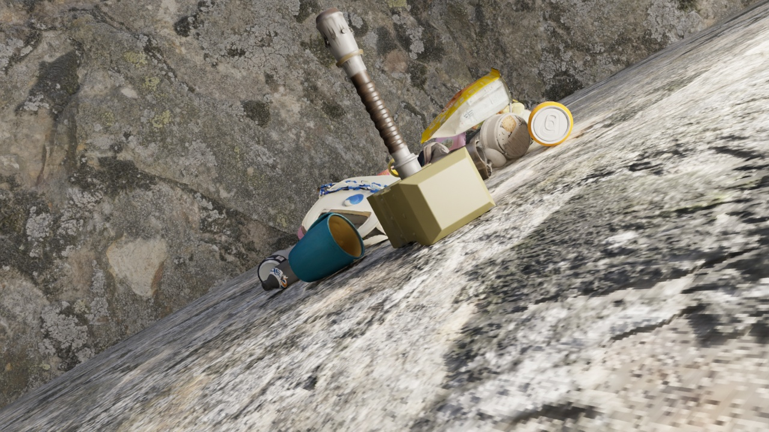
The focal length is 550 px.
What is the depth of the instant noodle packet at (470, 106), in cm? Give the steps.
Edges: (420, 141), (505, 84)
Real size ≈ 23.2 cm
Apparent size = sqrt((505 - 420)^2 + (141 - 84)^2) = 102 px
Distance = focal length * real size / apparent size = 550 * 23.2 / 102 = 125.1 cm
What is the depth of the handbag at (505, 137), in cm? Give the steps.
Edges: (484, 155), (525, 120)
Real size ≈ 12.7 cm
Apparent size = sqrt((525 - 484)^2 + (155 - 120)^2) = 54 px
Distance = focal length * real size / apparent size = 550 * 12.7 / 54 = 129.4 cm
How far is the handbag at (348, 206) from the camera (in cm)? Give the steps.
Edges: (298, 236), (386, 236)
Real size ≈ 16.1 cm
Apparent size = 386 - 298 = 88 px
Distance = focal length * real size / apparent size = 550 * 16.1 / 88 = 100.6 cm
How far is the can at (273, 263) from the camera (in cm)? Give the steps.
Edges: (258, 278), (290, 248)
Real size ≈ 9.8 cm
Apparent size = sqrt((290 - 258)^2 + (278 - 248)^2) = 44 px
Distance = focal length * real size / apparent size = 550 * 9.8 / 44 = 122.5 cm
